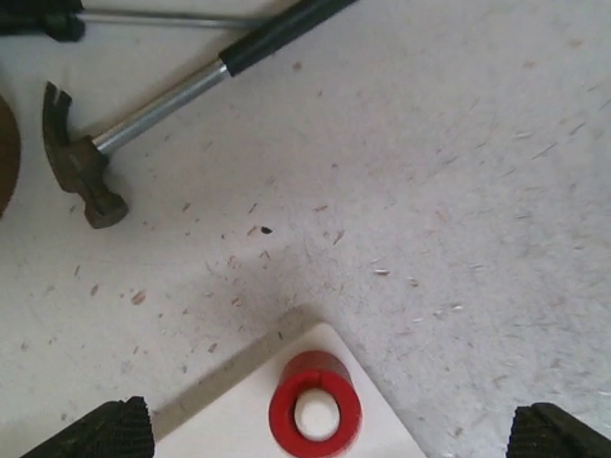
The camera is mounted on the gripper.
point x=531, y=126 z distance from camera ... 233 mm.
Euclidean distance point x=10, y=93 to point x=598, y=245 ... 282 mm.
camera-to-point x=10, y=93 distance ... 242 mm.
sensor-to-point x=189, y=44 distance ... 244 mm.
